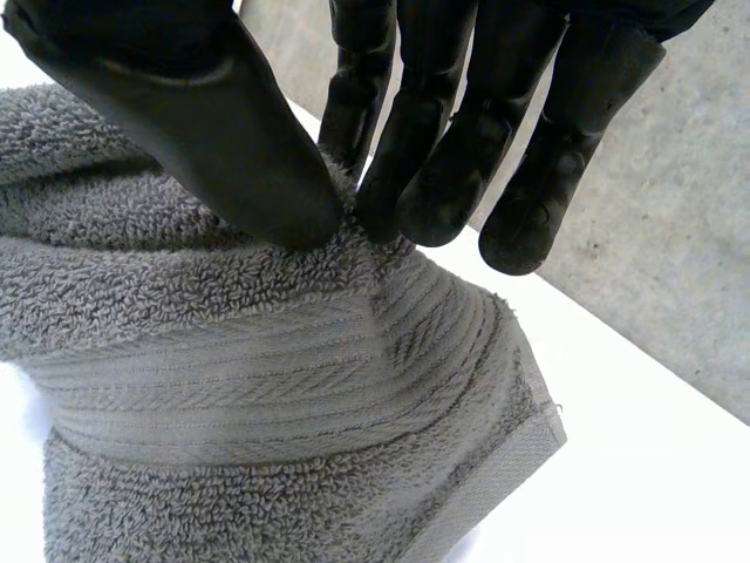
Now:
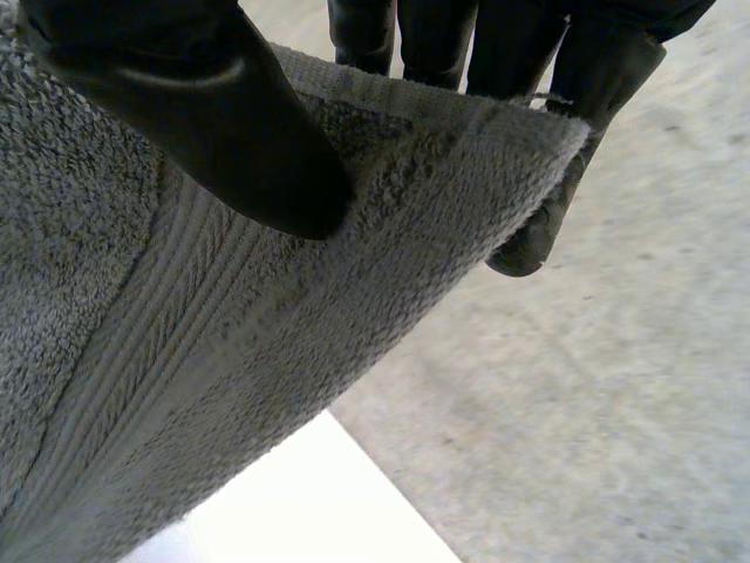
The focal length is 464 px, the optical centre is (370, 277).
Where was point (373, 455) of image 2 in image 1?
[661, 358]
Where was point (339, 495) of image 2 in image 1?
[645, 392]
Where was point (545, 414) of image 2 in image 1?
out of view
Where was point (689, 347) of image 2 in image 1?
out of view
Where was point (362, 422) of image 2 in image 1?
[642, 323]
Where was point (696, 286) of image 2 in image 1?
out of view
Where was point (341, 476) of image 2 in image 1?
[638, 376]
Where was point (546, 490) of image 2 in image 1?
out of view
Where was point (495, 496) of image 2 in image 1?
out of view
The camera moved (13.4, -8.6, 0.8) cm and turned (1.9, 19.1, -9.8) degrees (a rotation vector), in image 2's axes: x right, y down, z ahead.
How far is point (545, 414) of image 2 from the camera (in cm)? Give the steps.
Match in image 1: out of view, so can't triangulate
Estimated depth: about 58.0 cm
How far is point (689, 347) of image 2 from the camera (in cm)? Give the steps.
Match in image 1: out of view, so can't triangulate
Estimated depth: about 52.4 cm
